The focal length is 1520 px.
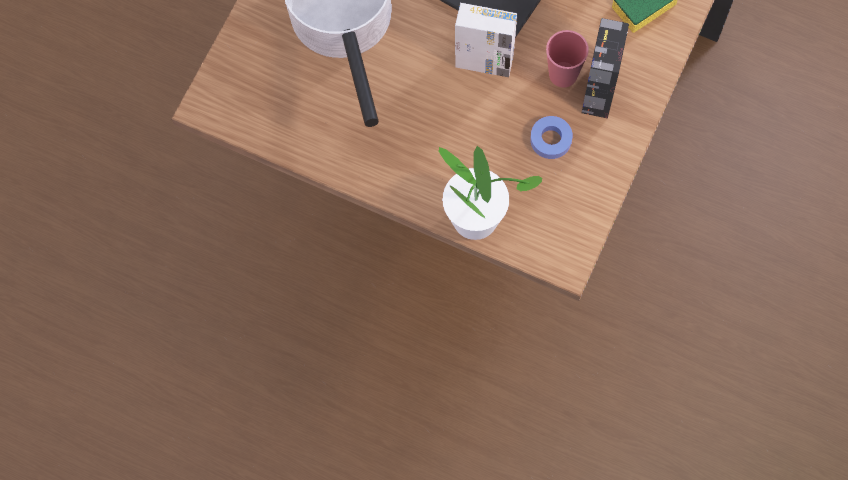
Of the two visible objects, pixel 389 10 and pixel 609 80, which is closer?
pixel 609 80

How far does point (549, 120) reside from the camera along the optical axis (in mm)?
2383

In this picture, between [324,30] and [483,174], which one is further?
[324,30]

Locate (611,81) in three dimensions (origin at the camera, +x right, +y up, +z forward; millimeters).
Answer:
(280, 237, 2268)

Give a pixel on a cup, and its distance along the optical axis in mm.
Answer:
(566, 57), 2416 mm

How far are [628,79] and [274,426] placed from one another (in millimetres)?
1156

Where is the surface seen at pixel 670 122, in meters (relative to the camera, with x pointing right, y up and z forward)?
(0.541, 0.258, 3.332)

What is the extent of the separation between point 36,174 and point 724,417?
1.567 m

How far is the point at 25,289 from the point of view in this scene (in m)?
3.244

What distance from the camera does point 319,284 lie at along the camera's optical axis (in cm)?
323.4

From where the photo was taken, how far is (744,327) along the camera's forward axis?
125.43 inches

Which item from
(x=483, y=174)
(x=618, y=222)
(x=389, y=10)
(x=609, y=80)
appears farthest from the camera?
(x=618, y=222)

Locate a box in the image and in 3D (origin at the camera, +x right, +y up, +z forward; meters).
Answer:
(605, 67), at (0.268, 0.255, 2.238)

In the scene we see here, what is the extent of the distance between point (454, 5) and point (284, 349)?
1015 millimetres

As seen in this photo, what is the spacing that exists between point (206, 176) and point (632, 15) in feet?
4.025

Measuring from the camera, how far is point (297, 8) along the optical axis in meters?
2.468

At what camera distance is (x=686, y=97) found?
334.9 cm

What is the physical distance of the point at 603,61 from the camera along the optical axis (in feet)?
7.352

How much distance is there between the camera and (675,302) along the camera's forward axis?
3.206 meters
